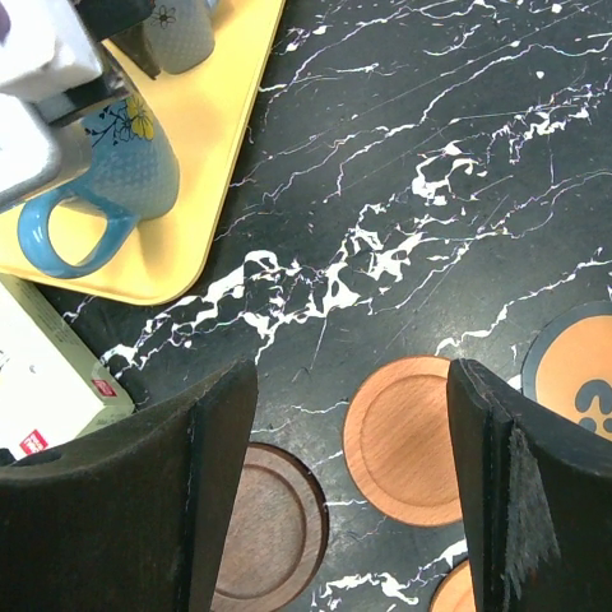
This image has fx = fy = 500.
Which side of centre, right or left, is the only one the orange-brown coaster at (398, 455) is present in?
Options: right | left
right
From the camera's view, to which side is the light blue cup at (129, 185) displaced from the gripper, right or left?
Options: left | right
left
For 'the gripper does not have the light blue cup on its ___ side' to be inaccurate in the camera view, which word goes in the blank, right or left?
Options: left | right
left
